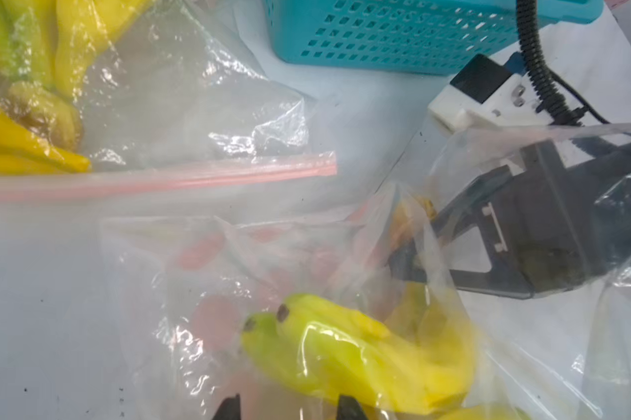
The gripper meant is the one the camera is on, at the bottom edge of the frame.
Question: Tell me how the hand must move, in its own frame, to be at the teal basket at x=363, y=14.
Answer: 4.7 cm right, 10.5 cm up, 18.8 cm forward

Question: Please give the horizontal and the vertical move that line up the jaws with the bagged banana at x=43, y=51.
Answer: 11.3 cm left, 8.6 cm up

